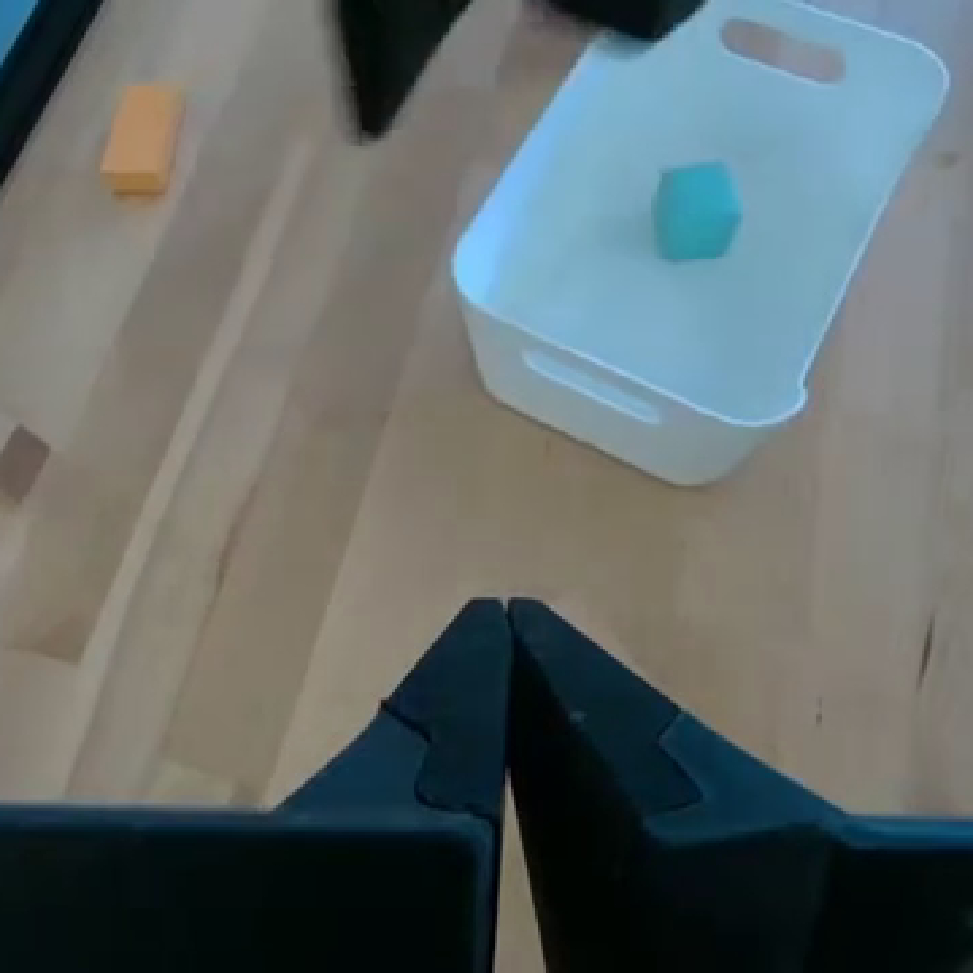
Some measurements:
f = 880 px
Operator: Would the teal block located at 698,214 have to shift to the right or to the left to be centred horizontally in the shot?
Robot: Left.
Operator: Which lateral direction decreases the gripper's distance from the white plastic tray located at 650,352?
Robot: Right.
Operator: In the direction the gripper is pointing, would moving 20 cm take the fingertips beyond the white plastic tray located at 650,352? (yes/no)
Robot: No.
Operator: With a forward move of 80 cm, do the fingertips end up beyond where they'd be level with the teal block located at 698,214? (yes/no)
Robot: Yes.
